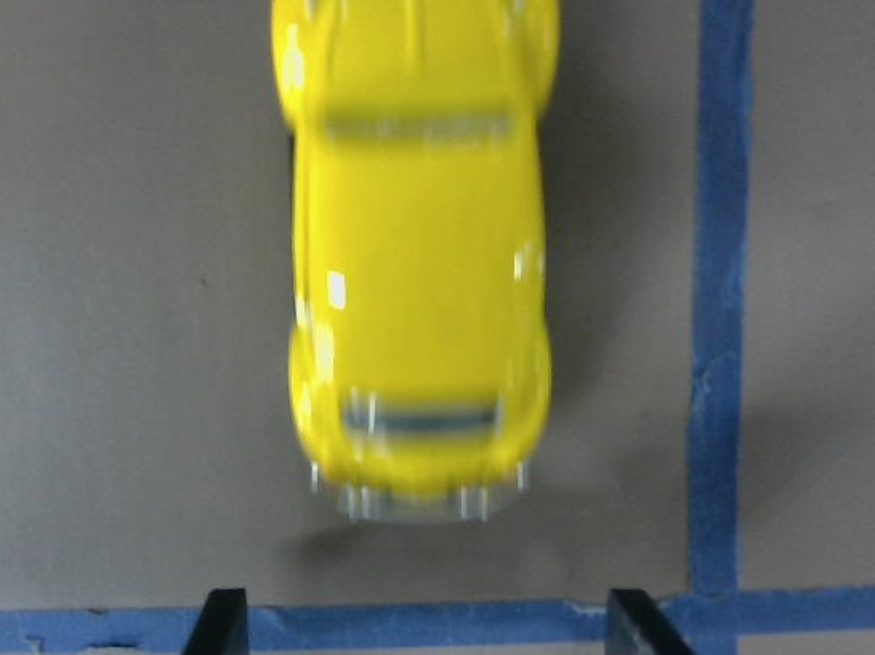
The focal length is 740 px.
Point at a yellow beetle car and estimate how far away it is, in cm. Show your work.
Position in the image: (414, 71)
Opposite edges: (294, 243), (544, 243)
Apparent span = 544 - 294 = 250 px
Actual span ~ 4.2 cm
Distance from the camera = focal length * actual span / apparent span = 740 * 4.2 / 250 = 12.4 cm
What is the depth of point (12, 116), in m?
0.151
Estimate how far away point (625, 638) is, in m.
0.140
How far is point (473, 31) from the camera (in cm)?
11.8
